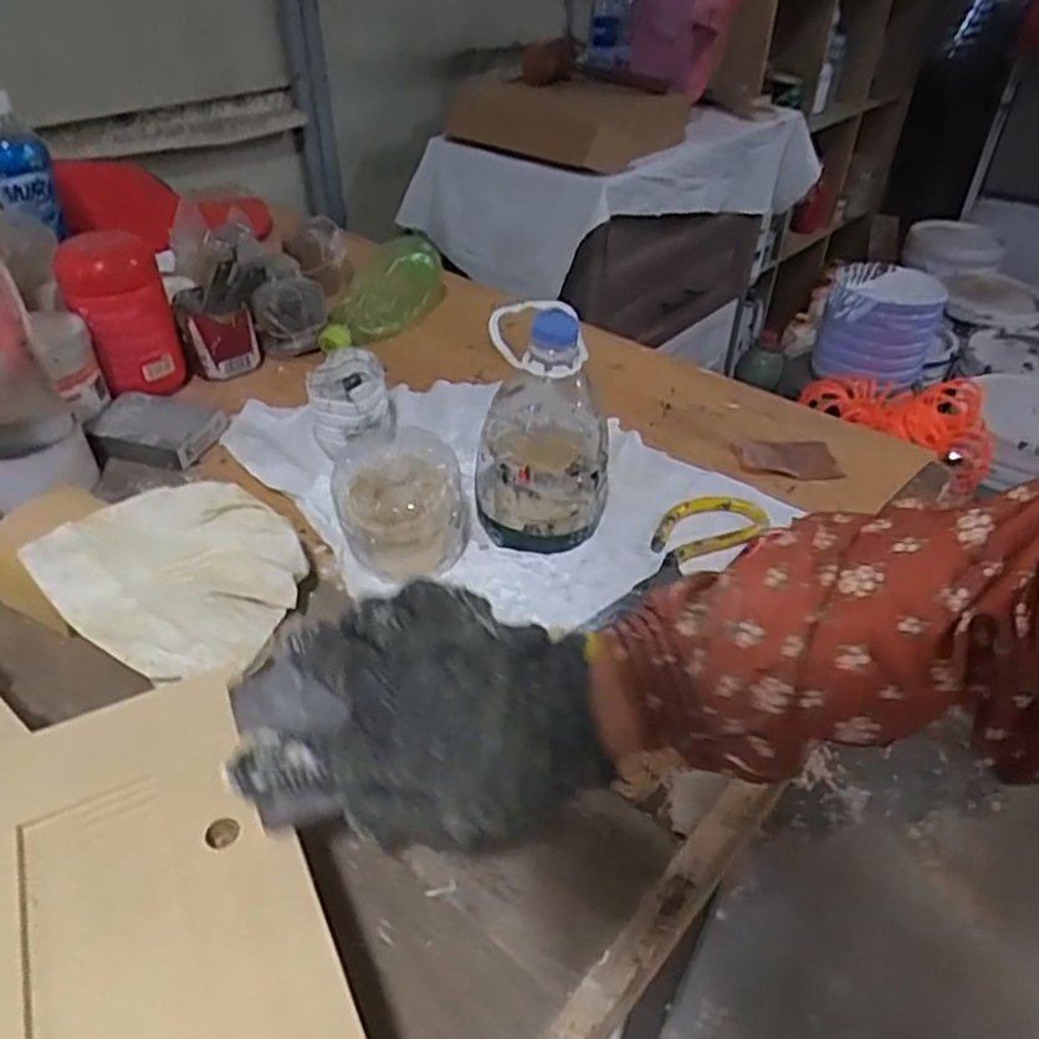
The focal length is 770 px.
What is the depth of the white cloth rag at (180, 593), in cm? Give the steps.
Opposite edges: (22, 564), (308, 564)
True span ≈ 18.6 cm
Span in pixels = 308 - 22 = 286 px
Depth = focal length · true span / span in pixels = 770 · 18.6 / 286 = 50.1 cm
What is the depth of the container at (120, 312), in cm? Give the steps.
Opposite edges: (93, 231), (147, 394)
True span ≈ 15.6 cm
Span in pixels = √((147 - 93)² + (394 - 231)²) = 172 px
Depth = focal length · true span / span in pixels = 770 · 15.6 / 172 = 69.8 cm
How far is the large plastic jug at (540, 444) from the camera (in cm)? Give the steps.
Opposite edges: (545, 304), (543, 554)
True span ≈ 18.4 cm
Span in pixels = √((545 - 543)² + (554 - 304)²) = 250 px
Depth = focal length · true span / span in pixels = 770 · 18.4 / 250 = 56.7 cm
